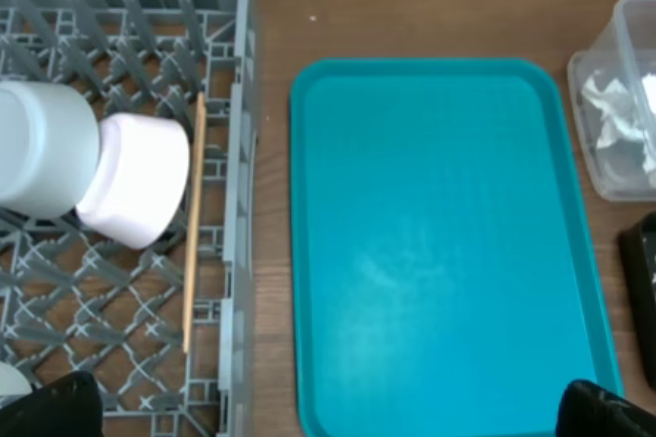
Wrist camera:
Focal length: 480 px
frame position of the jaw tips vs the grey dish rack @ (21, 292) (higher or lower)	Lower.
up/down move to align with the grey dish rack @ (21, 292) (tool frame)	17.0cm down.
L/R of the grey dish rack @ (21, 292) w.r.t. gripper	Left.
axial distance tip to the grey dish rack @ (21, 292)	29.3cm.
